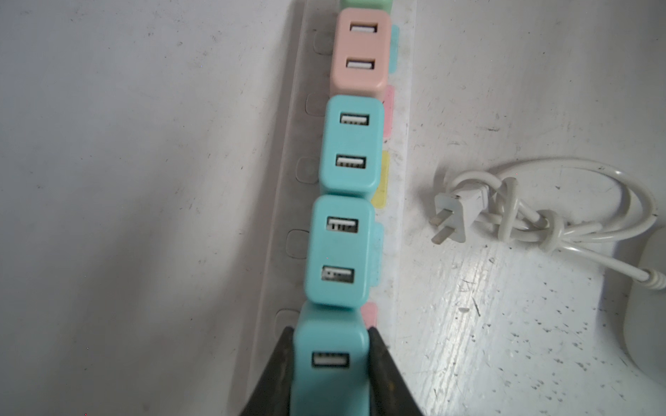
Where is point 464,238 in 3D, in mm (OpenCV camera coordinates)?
(81, 17, 149)

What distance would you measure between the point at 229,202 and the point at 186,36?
14.1 cm

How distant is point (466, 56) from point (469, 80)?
0.02 metres

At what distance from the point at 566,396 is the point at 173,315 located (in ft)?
0.85

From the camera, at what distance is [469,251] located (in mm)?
167

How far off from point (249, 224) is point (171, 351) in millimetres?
93

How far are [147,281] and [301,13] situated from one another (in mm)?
229

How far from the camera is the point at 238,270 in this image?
16.7 cm

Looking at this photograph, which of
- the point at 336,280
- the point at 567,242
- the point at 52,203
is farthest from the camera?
the point at 52,203

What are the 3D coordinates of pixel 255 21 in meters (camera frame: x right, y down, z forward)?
(-0.066, -0.147, 0.195)

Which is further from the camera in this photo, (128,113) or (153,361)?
(128,113)

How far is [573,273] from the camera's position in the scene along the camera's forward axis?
0.540ft

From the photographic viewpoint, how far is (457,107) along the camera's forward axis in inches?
7.19

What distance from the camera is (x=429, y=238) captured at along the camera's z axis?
0.555ft

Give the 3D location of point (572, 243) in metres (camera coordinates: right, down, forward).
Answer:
(0.153, 0.021, 0.155)

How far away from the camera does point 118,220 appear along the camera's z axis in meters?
0.17

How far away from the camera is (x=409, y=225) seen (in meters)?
0.17

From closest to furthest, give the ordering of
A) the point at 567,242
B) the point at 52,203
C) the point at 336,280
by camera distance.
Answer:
the point at 336,280
the point at 567,242
the point at 52,203

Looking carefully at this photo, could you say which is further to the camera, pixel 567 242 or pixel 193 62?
pixel 193 62

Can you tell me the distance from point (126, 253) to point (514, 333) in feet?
0.89

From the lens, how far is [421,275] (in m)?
0.17

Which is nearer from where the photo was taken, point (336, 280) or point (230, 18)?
point (336, 280)

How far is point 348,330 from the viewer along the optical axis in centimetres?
8.3
